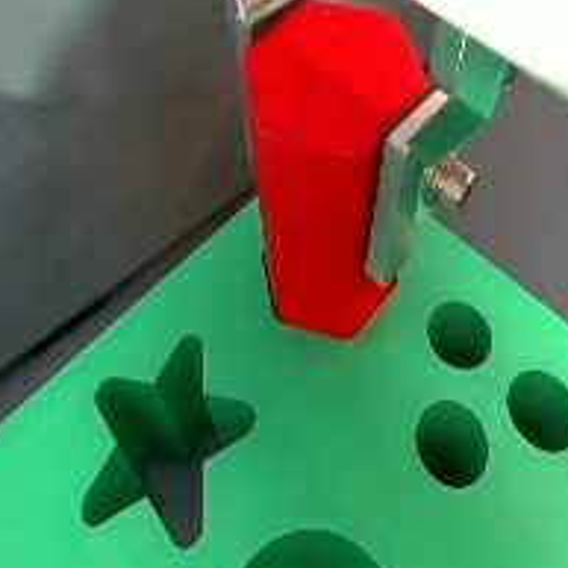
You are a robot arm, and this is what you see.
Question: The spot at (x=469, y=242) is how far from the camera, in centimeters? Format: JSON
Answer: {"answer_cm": 24.6}

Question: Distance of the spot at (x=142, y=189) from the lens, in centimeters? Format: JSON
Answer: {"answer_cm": 24.9}

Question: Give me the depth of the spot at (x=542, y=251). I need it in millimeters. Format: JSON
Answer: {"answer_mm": 238}

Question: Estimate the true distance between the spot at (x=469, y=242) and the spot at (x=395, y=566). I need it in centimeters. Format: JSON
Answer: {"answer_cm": 15.9}

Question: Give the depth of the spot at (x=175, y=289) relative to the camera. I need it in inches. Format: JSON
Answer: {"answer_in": 7.1}

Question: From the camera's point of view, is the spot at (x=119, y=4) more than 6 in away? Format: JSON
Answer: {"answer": true}

